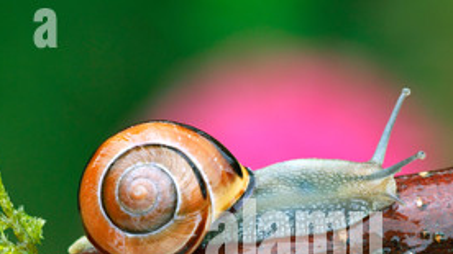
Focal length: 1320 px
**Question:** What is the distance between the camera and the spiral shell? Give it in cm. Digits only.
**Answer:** 16.5

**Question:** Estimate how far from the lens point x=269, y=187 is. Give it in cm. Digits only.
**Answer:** 18.0

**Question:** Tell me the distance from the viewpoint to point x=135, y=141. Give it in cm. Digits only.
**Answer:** 16.6

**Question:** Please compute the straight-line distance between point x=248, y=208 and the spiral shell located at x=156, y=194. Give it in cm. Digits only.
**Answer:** 1.4

